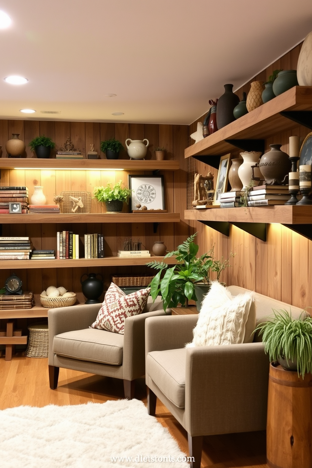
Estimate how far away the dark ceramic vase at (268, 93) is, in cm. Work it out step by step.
Edges: (268, 81), (268, 101)
Real size ≈ 10.6 cm
Size in pixels = 101 − 81 = 20 px
Focal length ≈ 460 px
Depth = focal length × real size / size in pixels = 460 × 10.6 / 20 = 243.8 cm
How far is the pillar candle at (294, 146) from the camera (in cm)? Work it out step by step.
Edges: (294, 135), (294, 157)
Real size ≈ 11.0 cm
Size in pixels = 157 − 135 = 22 px
Depth = focal length × real size / size in pixels = 460 × 11.0 / 22 = 230.0 cm
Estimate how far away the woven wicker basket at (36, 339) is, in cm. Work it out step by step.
Edges: (36, 324), (36, 358)
Real size ≈ 32.7 cm
Size in pixels = 358 − 324 = 34 px
Depth = focal length × real size / size in pixels = 460 × 32.7 / 34 = 442.4 cm
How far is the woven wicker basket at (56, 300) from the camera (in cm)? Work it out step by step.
Edges: (40, 301), (76, 299)
Real size ≈ 35.5 cm
Size in pixels = √((76 − 40)² + (301 − 299)²) = 36 px
Depth = focal length × real size / size in pixels = 460 × 35.5 / 36 = 453.6 cm
